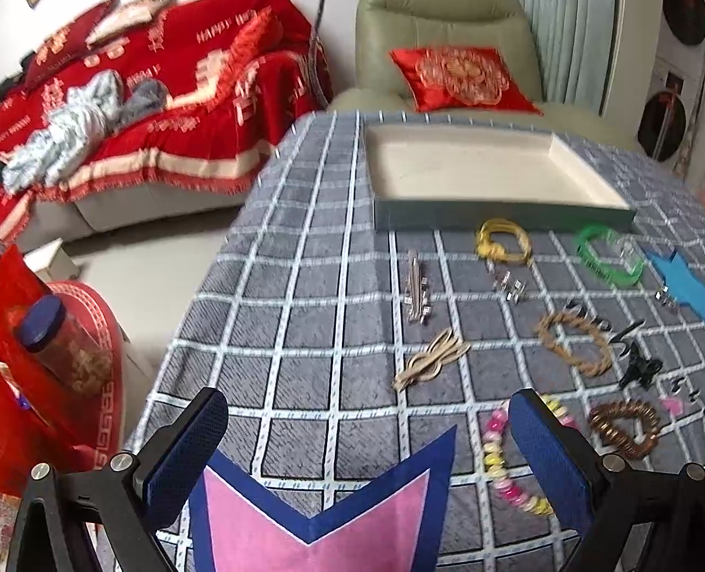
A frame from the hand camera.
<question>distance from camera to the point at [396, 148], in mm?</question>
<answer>Roughly 412 mm from the viewpoint.</answer>
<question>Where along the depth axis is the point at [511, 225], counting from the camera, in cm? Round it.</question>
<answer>Looks like 27 cm.</answer>
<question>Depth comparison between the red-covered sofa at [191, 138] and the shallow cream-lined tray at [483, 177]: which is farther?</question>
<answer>My answer is the red-covered sofa.</answer>
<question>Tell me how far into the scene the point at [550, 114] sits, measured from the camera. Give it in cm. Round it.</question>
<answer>Maybe 85 cm.</answer>
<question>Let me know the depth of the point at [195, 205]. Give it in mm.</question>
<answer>Maybe 1075 mm.</answer>
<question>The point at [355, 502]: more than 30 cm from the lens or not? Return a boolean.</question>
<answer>False</answer>
